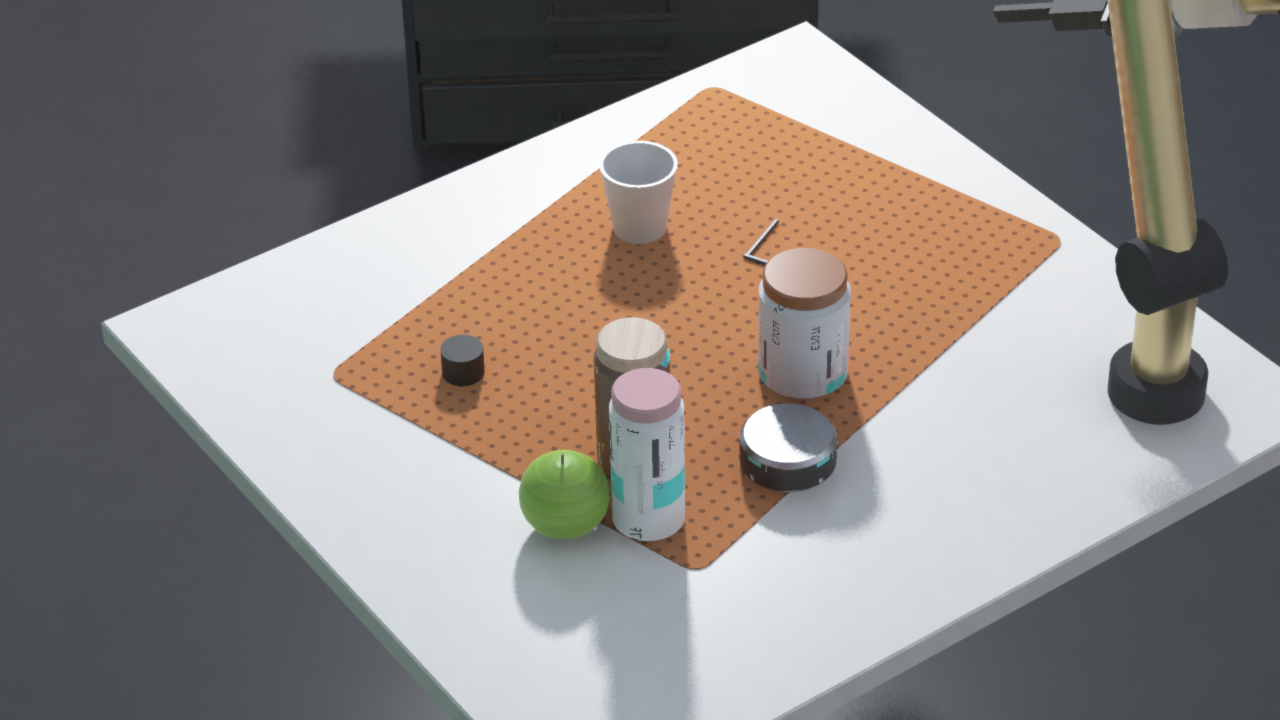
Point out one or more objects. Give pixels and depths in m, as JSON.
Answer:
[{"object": "jar", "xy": [804, 323], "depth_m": 2.738}]

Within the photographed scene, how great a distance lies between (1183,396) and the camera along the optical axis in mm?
2749

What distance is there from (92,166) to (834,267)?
163.1 cm

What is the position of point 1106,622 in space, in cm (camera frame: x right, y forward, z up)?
(51.3, 343.5, -28.8)

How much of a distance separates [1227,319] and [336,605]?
1162 millimetres

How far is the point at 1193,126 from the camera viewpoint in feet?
13.582

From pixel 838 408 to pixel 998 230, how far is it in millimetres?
305

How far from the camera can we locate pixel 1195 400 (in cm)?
276.0

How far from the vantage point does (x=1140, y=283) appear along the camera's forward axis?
2.689 m

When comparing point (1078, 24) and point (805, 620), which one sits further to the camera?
point (1078, 24)

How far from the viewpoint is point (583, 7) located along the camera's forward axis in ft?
12.797

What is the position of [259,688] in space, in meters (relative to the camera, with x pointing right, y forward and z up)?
(-0.411, 3.379, -0.355)

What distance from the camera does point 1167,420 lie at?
276.1cm

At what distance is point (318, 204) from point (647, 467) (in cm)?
152.8

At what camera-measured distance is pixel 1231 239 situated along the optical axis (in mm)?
3953

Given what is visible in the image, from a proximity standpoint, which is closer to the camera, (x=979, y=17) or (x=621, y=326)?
(x=621, y=326)

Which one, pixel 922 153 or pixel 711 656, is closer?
pixel 711 656

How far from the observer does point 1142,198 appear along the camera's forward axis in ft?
8.741
